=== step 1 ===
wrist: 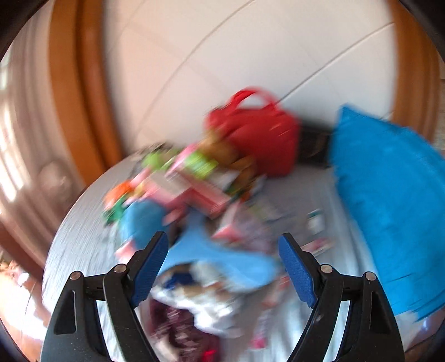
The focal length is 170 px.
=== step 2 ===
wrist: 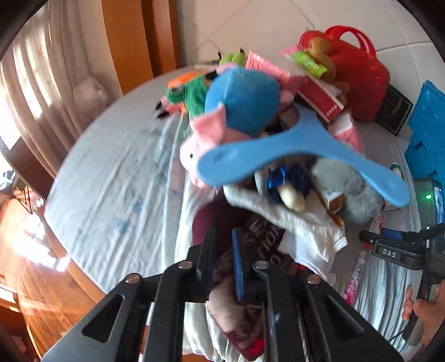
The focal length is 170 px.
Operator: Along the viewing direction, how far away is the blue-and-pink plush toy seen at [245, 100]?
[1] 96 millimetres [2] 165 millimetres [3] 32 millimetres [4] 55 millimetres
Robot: 2
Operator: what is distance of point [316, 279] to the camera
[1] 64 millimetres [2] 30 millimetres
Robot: 1
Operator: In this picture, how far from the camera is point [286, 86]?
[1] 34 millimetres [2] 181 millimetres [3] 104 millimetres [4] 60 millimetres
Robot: 2
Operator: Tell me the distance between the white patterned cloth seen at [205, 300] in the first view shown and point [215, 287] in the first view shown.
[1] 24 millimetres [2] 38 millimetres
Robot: 2
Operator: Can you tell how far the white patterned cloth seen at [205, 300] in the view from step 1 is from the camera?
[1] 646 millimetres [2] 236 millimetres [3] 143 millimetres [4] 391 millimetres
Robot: 2
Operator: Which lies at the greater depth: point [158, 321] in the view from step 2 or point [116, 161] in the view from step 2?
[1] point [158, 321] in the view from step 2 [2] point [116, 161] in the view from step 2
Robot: 2
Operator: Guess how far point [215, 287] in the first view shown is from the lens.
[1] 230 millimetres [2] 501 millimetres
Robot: 1
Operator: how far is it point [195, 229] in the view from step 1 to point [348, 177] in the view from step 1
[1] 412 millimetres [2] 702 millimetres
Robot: 1
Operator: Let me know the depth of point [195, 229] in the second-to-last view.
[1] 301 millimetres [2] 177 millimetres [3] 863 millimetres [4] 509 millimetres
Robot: 1
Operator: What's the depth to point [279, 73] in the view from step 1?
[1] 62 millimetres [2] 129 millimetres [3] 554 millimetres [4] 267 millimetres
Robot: 3
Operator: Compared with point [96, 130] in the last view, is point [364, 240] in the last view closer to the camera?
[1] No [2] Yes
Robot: 2
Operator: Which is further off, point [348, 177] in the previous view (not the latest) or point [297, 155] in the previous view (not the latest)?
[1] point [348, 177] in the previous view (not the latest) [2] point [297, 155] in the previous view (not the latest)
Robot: 2
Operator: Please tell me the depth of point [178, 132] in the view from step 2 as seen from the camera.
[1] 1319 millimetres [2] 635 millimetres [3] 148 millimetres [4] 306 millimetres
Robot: 4
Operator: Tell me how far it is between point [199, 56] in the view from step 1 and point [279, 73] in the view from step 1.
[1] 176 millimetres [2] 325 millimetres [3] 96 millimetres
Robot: 2
